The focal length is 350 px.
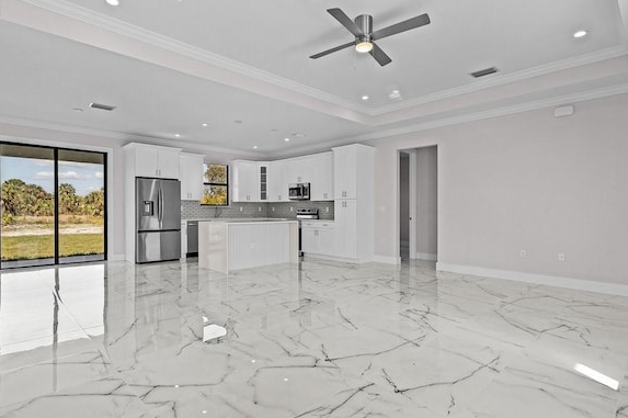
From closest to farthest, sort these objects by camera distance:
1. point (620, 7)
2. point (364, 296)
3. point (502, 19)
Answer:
point (620, 7), point (502, 19), point (364, 296)

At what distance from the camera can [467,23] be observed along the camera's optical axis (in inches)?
138

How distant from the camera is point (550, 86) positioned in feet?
15.3

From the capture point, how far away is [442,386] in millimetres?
2184

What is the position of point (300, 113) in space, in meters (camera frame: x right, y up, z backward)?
(-0.22, 1.53, -5.69)

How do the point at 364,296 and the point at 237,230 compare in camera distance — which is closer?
the point at 364,296

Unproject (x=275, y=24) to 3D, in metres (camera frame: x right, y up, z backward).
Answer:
(-0.38, 1.80, -3.46)

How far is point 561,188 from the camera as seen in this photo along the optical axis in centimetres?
507

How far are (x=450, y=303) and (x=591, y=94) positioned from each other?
3413mm

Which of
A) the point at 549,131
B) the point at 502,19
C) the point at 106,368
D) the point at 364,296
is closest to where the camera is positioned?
the point at 106,368

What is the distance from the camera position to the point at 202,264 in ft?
21.3

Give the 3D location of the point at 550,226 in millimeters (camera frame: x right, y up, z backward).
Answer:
(3399, -255, -5170)

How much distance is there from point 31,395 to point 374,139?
21.9ft

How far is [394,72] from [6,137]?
6.58m

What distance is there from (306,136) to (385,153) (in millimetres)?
1686

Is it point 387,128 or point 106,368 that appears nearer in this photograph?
point 106,368

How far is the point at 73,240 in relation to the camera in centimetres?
693

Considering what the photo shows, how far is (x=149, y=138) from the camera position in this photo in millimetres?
7704

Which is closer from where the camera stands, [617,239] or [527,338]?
[527,338]

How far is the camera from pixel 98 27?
3.36 m

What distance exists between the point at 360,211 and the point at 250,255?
242 cm

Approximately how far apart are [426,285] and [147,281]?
163 inches

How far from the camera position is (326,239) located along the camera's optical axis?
7.71 meters
